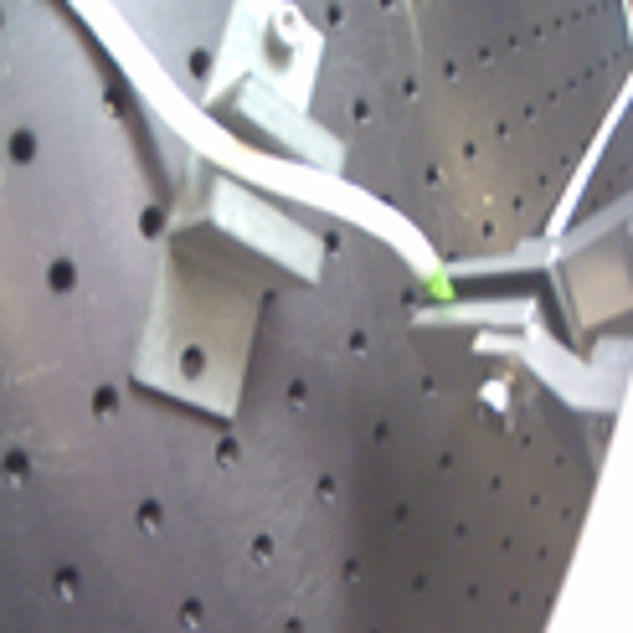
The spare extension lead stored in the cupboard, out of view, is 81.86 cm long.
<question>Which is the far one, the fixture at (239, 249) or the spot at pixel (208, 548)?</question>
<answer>the spot at pixel (208, 548)</answer>
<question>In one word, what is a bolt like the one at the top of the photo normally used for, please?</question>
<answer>Fastening</answer>
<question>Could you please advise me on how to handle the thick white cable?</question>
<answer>Hold it gently and avoid bending it sharply or pulling hard on it.</answer>
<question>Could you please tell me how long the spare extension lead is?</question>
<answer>81.86 cm</answer>
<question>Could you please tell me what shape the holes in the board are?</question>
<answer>Round</answer>
